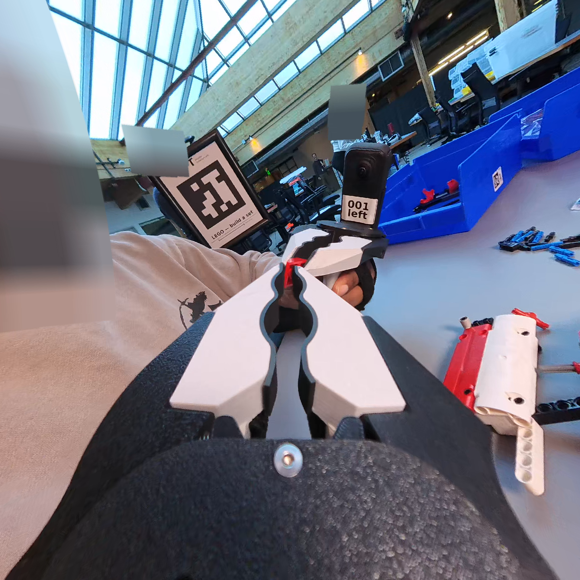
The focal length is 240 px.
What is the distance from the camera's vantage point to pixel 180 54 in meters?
4.85

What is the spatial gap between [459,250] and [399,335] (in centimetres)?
18.2

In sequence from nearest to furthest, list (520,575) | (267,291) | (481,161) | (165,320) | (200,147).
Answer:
(520,575)
(267,291)
(165,320)
(481,161)
(200,147)

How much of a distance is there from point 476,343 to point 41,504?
32.2 centimetres

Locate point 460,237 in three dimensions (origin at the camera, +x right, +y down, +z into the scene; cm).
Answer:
(26.7, -8.2, 38.0)

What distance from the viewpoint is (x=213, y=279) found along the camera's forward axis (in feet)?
1.43

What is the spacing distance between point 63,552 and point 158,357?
4.3 centimetres

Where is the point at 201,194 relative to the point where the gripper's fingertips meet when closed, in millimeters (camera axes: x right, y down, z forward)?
(-274, -284, 605)

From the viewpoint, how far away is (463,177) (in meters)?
0.34

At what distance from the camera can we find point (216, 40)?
4381 millimetres

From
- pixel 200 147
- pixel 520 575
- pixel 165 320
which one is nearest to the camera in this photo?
pixel 520 575

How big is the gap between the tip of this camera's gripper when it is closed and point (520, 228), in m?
0.35

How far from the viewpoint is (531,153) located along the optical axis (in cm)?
46.6

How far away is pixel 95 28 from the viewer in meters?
3.67

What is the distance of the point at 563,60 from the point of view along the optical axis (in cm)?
224.1

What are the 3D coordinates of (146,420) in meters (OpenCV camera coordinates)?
(-0.036, 0.032, 0.060)

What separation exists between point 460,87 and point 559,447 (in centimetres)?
593.1

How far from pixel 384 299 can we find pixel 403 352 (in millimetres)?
286

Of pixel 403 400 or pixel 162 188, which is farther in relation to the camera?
pixel 162 188

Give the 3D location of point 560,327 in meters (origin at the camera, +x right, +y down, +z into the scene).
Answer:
(0.208, 0.029, 0.187)

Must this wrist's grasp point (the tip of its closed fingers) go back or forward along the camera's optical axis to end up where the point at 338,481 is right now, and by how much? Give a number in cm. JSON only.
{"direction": "back", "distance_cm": 10.6}

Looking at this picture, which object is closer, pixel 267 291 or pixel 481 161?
pixel 267 291

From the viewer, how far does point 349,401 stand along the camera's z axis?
65 mm

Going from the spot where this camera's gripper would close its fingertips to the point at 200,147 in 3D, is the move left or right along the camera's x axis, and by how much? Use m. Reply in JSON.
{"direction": "left", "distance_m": 0.266}

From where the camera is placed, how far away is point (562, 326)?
0.19 metres

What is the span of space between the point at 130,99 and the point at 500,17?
20.887 ft

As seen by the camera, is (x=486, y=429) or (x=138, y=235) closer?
(x=486, y=429)
